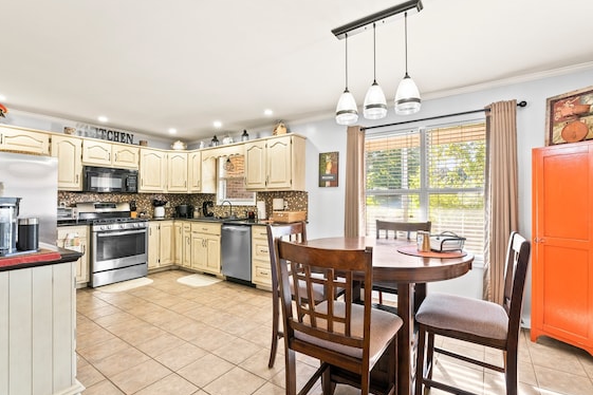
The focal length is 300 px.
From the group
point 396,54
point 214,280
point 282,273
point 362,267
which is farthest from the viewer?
point 214,280

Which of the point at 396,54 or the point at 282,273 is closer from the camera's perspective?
the point at 282,273

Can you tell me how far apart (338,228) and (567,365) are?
2513 mm

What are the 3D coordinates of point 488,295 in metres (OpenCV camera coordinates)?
(1.93, 0.98, 2.91)

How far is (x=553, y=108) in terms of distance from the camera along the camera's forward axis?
2.67 meters

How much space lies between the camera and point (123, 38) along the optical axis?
233 centimetres

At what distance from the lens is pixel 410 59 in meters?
2.60

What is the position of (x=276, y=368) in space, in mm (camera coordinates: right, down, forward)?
(-146, 1254, 2169)

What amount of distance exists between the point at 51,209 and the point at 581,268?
5393 millimetres

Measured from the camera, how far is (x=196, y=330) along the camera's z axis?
284 centimetres

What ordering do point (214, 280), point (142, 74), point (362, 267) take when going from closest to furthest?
1. point (362, 267)
2. point (142, 74)
3. point (214, 280)

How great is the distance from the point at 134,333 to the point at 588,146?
4107 mm

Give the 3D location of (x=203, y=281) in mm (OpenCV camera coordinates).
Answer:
(-1414, 1285, 4561)

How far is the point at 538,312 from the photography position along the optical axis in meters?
2.48

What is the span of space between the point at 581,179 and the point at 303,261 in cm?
241

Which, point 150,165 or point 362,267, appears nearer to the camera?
point 362,267

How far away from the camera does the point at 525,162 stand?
2.85 metres

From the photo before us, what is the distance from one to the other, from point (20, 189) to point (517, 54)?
16.9 feet

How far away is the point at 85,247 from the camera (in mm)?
4241

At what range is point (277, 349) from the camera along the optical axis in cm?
240

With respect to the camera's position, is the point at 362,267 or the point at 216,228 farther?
the point at 216,228

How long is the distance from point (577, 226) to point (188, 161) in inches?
213

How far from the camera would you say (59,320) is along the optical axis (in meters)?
1.74
